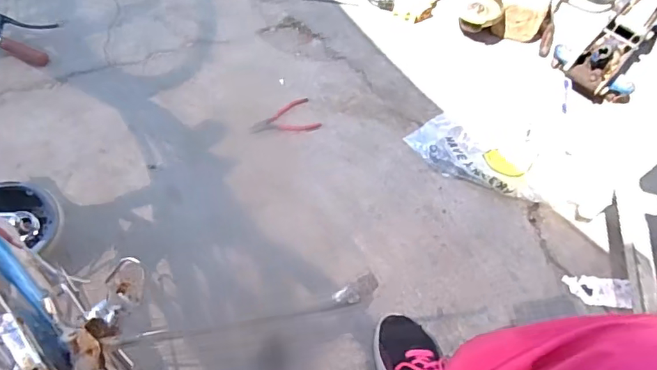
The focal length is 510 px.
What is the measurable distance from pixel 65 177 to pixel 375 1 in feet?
2.746

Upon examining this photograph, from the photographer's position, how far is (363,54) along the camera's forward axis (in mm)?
1194

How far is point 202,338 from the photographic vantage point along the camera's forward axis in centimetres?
81.6

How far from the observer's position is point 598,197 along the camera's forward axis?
0.960 metres

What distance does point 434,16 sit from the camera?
1257mm

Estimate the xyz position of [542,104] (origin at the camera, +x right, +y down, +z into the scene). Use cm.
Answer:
(44.9, -17.1, 110.5)

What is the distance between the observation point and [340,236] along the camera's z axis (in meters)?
0.949

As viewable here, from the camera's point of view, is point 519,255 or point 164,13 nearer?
point 519,255

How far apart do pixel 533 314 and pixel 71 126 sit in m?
0.918

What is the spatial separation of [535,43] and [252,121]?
70.8 cm

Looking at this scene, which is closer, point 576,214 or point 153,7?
point 576,214

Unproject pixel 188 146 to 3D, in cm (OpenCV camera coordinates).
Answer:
(-28.8, -7.9, 102.2)

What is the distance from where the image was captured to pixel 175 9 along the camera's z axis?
122.5 cm

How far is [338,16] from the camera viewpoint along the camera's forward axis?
49.25 inches

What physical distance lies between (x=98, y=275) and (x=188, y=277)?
0.160 m

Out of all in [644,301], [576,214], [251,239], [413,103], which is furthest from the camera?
[413,103]

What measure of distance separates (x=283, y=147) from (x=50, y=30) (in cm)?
64.5

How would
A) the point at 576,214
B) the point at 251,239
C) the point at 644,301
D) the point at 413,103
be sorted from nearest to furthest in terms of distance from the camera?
the point at 644,301
the point at 251,239
the point at 576,214
the point at 413,103

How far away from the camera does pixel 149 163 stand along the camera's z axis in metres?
0.996

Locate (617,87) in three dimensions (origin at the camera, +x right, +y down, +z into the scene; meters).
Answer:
(0.613, -0.210, 1.128)

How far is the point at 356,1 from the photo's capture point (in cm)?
127.0

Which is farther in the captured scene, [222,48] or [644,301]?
[222,48]

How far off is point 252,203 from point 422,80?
49.2 cm
